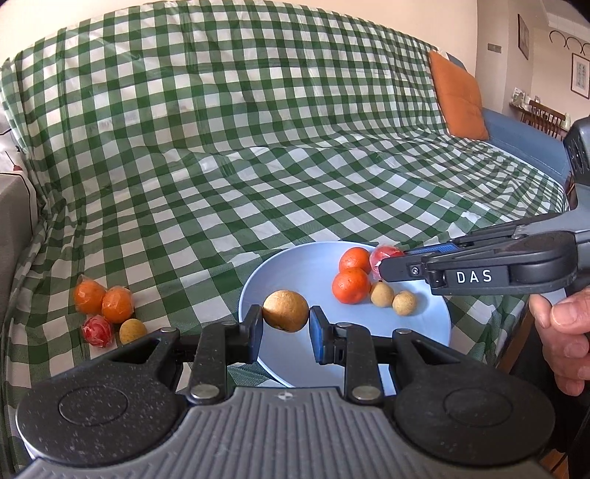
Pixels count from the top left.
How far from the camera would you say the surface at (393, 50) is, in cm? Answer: Somewhere near 77.8 cm.
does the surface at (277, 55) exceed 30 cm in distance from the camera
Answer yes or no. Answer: Yes.
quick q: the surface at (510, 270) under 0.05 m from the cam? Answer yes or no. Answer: No.
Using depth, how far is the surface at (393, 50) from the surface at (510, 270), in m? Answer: approx 1.045 m
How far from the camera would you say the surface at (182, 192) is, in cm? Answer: It's 48.0 cm away.
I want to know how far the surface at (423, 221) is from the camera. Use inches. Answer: Looks like 16.6 in.
